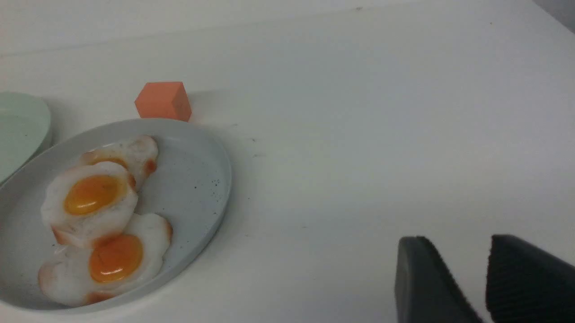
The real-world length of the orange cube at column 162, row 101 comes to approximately two inches.
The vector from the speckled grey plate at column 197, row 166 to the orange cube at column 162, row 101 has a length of three inches.
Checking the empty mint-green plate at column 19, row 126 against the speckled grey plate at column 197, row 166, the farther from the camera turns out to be the empty mint-green plate.
